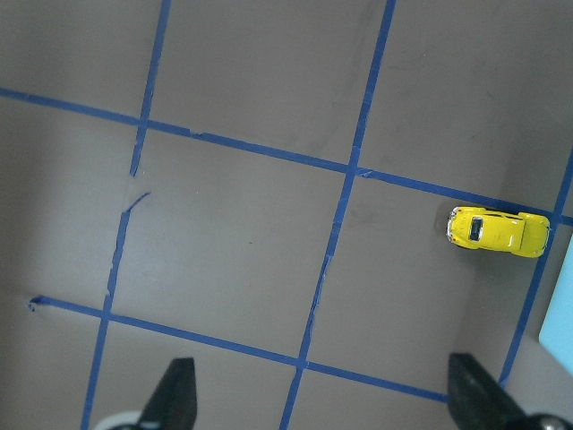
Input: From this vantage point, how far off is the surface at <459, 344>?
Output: 49.7 centimetres.
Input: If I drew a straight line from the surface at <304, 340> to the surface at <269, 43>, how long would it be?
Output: That's roughly 34.9 centimetres.
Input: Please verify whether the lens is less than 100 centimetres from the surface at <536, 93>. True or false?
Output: true
